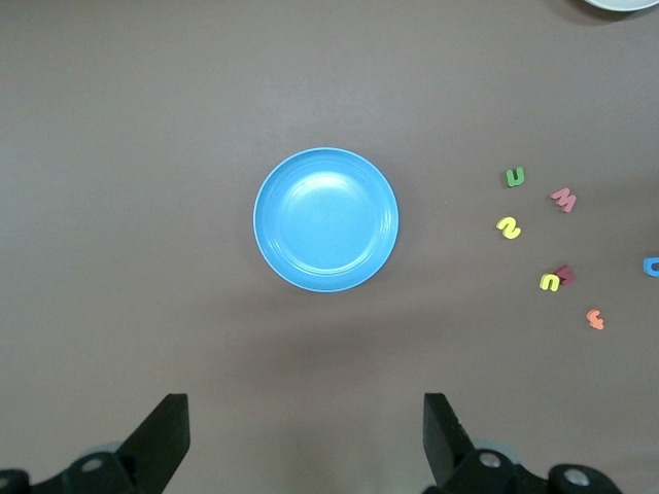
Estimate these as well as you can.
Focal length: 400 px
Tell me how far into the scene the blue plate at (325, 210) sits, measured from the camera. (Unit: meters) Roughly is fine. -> 0.56m
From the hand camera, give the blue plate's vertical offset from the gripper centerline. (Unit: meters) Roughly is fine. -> Up by 0.08m
